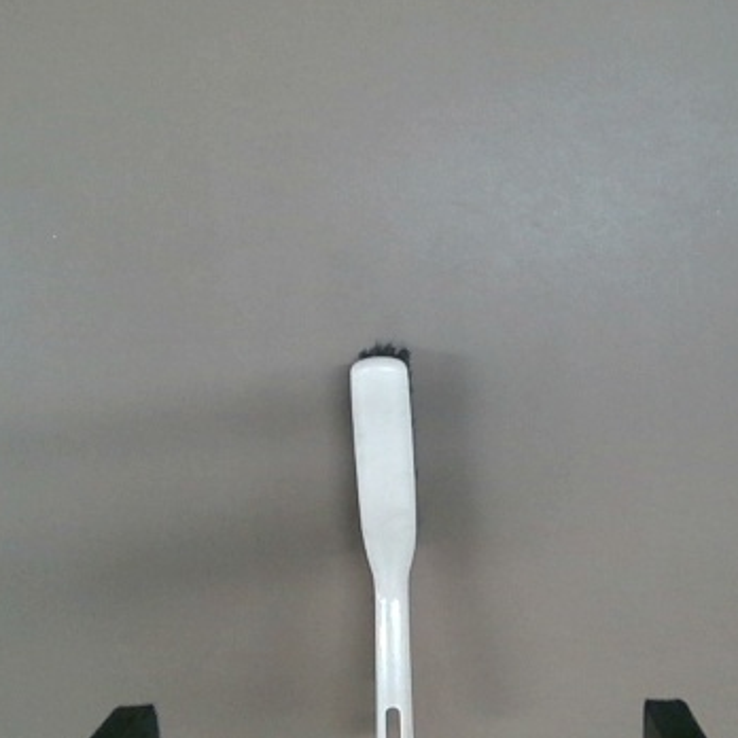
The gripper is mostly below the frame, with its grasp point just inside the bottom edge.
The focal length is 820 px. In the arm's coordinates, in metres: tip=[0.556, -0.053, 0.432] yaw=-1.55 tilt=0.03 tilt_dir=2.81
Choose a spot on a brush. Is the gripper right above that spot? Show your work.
Brush: pixel (378, 376)
Where the gripper would land: (442, 412)
Error right in the image ≈ -0.041 m
Error up in the image ≈ 0.030 m
Image right, in the arm's axes = (cos(yaw), sin(yaw)) = (cos(-1.55), sin(-1.55)) = (0.021, -1.000)
Image up, in the arm's axes = (-sin(yaw), cos(yaw)) = (1.000, 0.021)
Move = error right × image right + error up × image up = -0.041 × (0.021, -1.000) + 0.030 × (1.000, 0.021) = (0.029, 0.042) m
Target = tip + move = (0.556, -0.053) + (0.029, 0.042) = (0.585, -0.011) m
Distance to move = √(0.029² + 0.042²) = 0.051 m
Lined up (within 0.02 m)? 0.051 ≥ 0.02, so no
